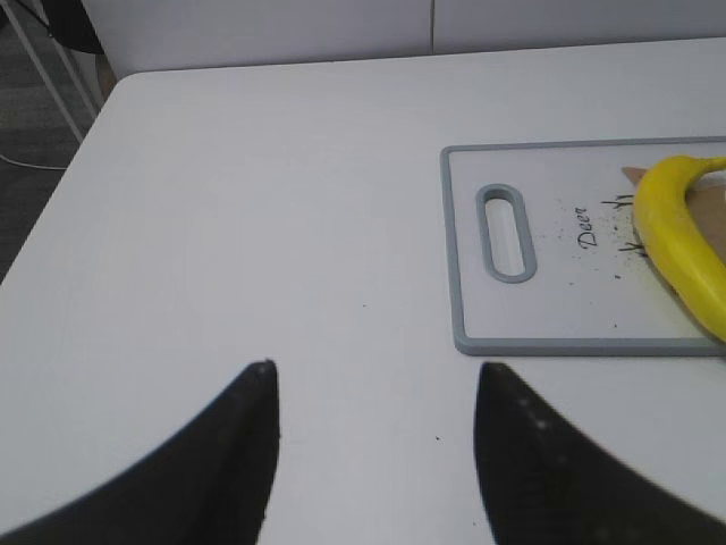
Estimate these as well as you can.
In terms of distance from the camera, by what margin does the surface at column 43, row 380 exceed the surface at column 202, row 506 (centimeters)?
Behind the surface at column 202, row 506, at a greater camera distance, sits the surface at column 43, row 380, by 33.6 centimetres.
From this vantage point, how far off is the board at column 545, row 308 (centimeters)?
Relative to the camera, the board at column 545, row 308 sits at a depth of 41.1 centimetres.
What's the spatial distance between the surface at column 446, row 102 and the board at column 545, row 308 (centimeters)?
The surface at column 446, row 102 and the board at column 545, row 308 sit about 28.2 centimetres from each other.
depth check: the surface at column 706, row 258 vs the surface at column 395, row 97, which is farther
As for the surface at column 706, row 258 and the surface at column 395, row 97, the farther away is the surface at column 395, row 97.
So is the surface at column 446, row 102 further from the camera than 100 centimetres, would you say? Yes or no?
no
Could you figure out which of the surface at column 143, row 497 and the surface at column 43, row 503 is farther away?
Given the surface at column 143, row 497 and the surface at column 43, row 503, the farther one from the lens is the surface at column 43, row 503.
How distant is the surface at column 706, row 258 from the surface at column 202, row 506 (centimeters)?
Going straight from the surface at column 202, row 506 to the surface at column 706, row 258 covers 40.5 centimetres.
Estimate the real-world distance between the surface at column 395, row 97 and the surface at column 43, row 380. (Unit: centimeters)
The surface at column 395, row 97 and the surface at column 43, row 380 are 42.9 centimetres apart.
